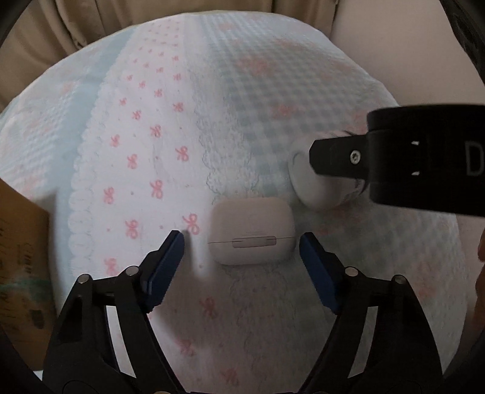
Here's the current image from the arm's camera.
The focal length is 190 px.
Estimate depth: the small white case seen at (250, 230). (Unit: mm) Reply in plain English.
Answer: Looks like 111 millimetres.
The small white case seen at (250, 230) width (mm)? Reply in plain English.
Answer: I'd say 54 millimetres.
